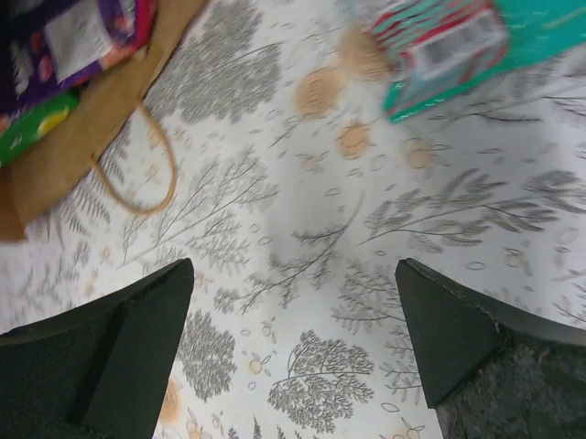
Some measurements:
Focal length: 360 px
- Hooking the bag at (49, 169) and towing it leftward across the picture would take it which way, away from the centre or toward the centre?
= away from the centre
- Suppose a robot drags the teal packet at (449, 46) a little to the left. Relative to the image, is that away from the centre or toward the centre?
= toward the centre
